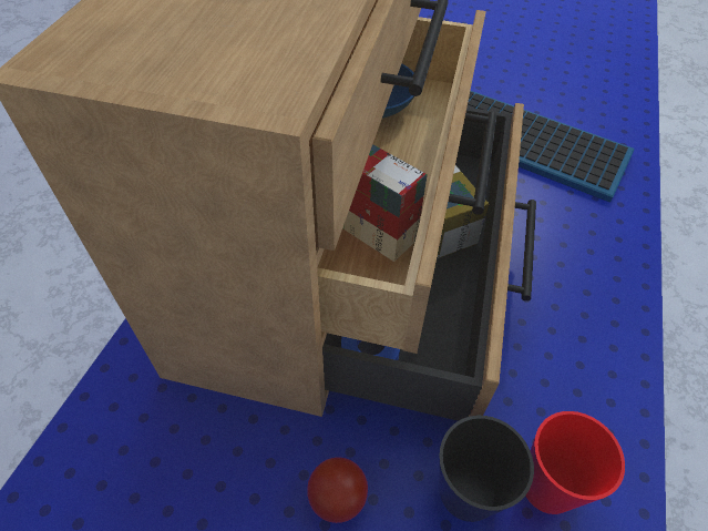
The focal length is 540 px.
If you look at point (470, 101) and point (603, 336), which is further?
point (470, 101)

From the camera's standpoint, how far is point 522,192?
2.633 ft

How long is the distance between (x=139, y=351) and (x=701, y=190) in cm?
175.1

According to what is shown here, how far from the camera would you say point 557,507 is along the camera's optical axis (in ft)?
1.61

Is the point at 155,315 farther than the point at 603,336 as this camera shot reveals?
No

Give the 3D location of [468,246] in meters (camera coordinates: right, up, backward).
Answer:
(0.150, 0.025, -0.708)

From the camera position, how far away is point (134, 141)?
0.33m

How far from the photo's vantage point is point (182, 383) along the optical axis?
0.60 m

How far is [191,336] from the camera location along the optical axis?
510 millimetres

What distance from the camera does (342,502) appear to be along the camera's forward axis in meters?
0.48

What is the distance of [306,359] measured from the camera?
48.9cm

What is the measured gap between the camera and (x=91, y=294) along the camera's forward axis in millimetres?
1413

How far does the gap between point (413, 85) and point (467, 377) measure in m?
0.27

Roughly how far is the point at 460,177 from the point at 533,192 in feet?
0.59

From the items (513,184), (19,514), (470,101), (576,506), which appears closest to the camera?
(576,506)

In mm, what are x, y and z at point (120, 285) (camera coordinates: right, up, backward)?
(-199, -17, -468)

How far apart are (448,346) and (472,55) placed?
0.33 m

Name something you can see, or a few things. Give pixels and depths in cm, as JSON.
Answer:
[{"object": "box", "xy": [387, 204], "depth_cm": 49.0}, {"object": "cup", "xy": [483, 468], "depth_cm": 54.3}, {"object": "ball", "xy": [337, 490], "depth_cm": 48.3}]
